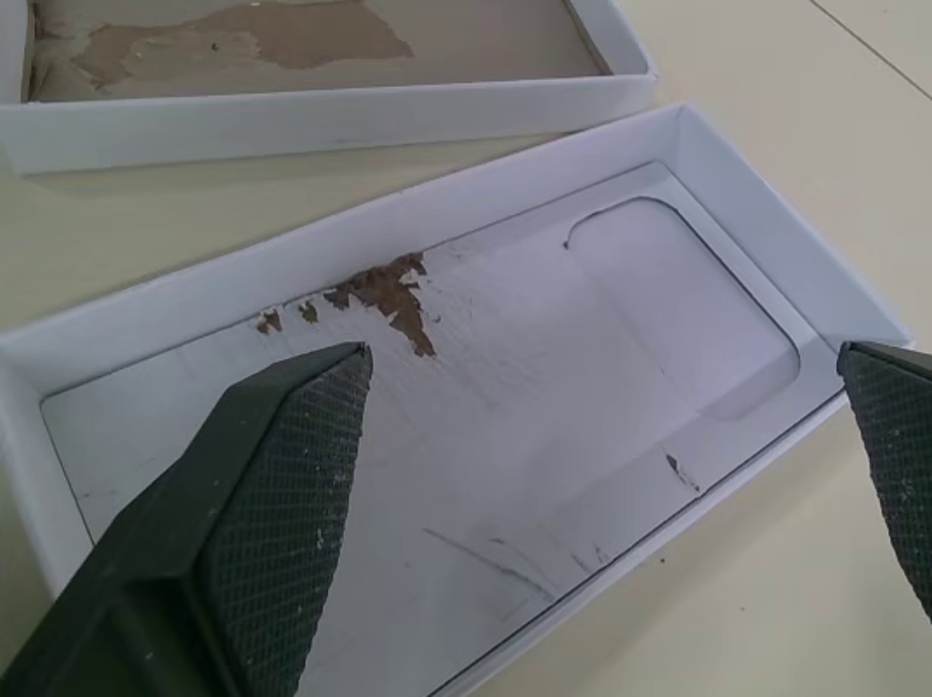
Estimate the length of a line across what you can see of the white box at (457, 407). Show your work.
Actual span ≈ 9.9 cm
Edge pixels: (382, 197), (540, 636)
Span in the image = √((540 − 382)² + (636 − 197)²) = 467 px
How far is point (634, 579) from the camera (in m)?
0.15
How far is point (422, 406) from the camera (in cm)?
15.3
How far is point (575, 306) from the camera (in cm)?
18.3
